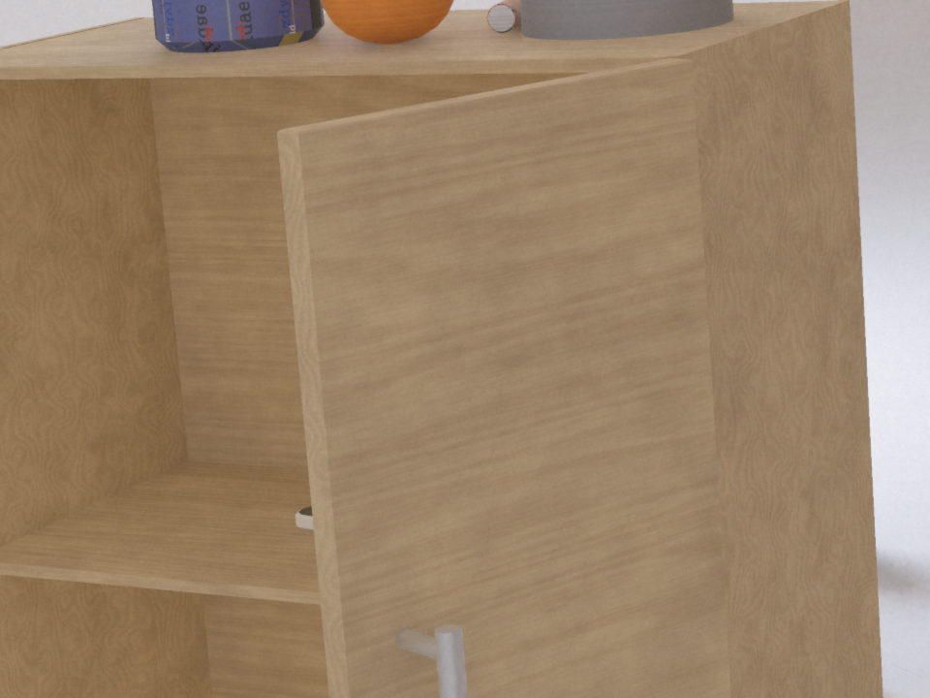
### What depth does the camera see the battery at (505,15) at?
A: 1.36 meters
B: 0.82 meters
A

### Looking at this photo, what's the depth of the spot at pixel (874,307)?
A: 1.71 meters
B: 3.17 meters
B

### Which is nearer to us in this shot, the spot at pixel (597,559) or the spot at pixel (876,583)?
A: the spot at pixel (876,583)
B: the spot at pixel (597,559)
B

